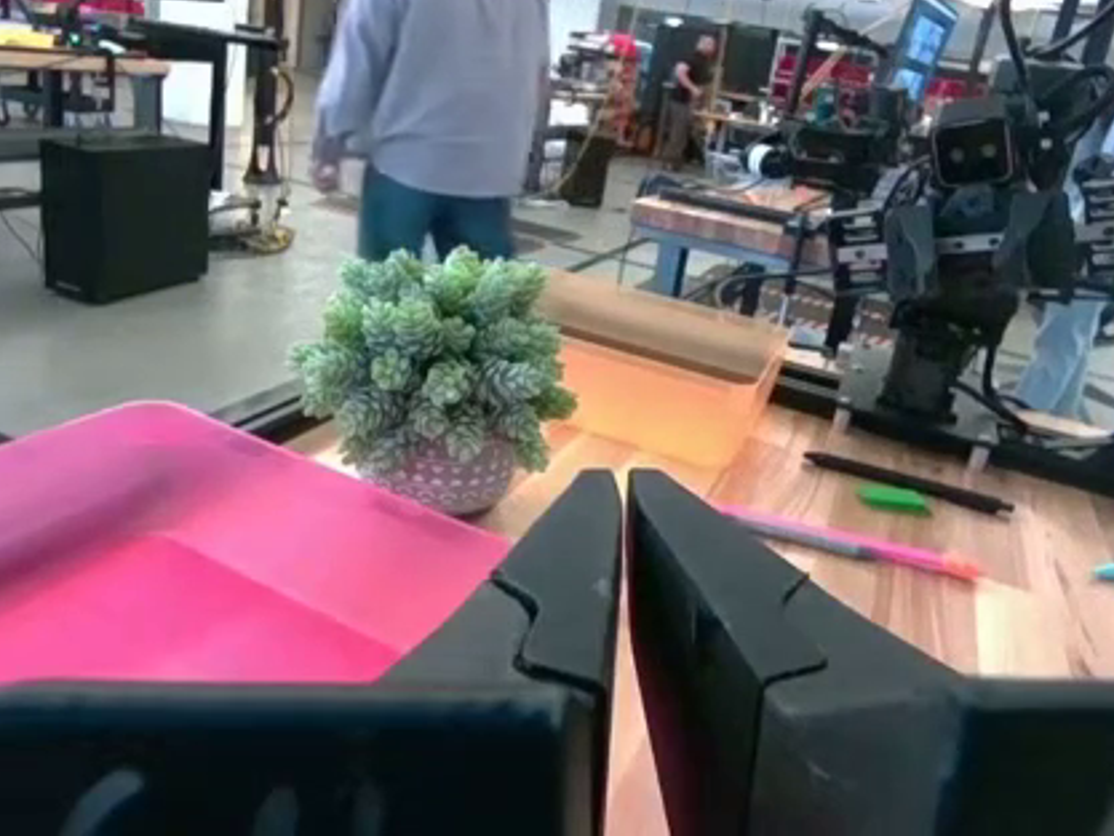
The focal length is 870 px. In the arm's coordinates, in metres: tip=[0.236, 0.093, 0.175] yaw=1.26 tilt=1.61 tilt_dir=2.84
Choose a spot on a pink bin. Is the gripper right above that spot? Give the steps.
Pink bin: at (137, 546)
Spot straight below the gripper: below the image
Error right in the image ≈ -0.189 m
Error up in the image ≈ 0.267 m
Image right, in the arm's axes = (cos(yaw), sin(yaw)) = (cos(1.26), sin(1.26)) = (0.306, 0.952)
Image up, in the arm's axes = (-sin(yaw), cos(yaw)) = (-0.952, 0.306)
Move = error right × image right + error up × image up = -0.189 × (0.306, 0.952) + 0.267 × (-0.952, 0.306) = (-0.312, -0.098) m
Goal = tip + move = (0.236, 0.093) + (-0.312, -0.098) = (-0.076, -0.005) m
Length of the move = √((-0.312)² + (-0.098)²) = 0.327 m
Lined up (within 0.02 m)? 0.327 ≥ 0.02, so no
